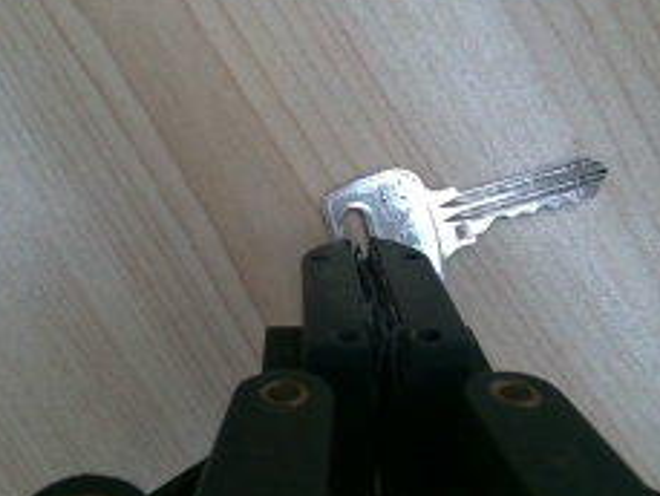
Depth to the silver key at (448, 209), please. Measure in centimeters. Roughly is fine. around 12 cm
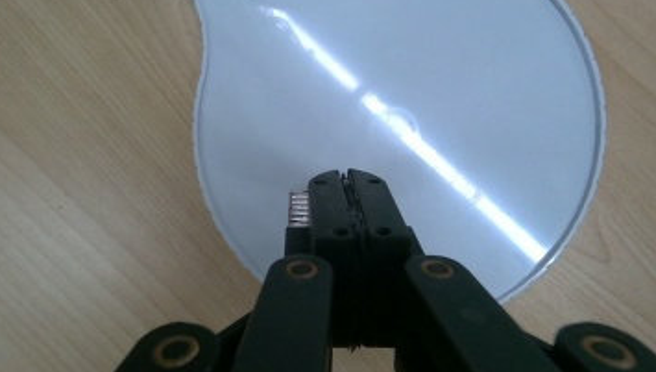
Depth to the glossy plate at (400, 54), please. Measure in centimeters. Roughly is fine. around 17 cm
